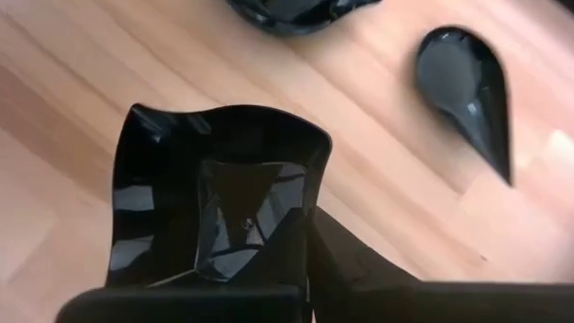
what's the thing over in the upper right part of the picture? it's a small, shiny black spoon.
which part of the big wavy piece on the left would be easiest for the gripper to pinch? rim
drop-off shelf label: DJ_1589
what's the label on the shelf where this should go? it's DJ_1589
How far into the scene is the spot at pixel (173,258), counting from the camera? A rough figure will do. It's about 146 mm away.
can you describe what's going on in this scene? a few glossy black pieces are sitting on a light wood surface with a striped grain. there's a wavy-edged dish on the left, part of another dark dish at the top and a small spoon on the right. the dark fingers of a gripper show along the bottom.
The wavy-edged mini plate at (214,199) is how far from the camera? A rough figure will do. Roughly 146 mm.
The spot at pixel (370,46) or the spot at pixel (117,209), which one's closer? The spot at pixel (117,209) is nearer.
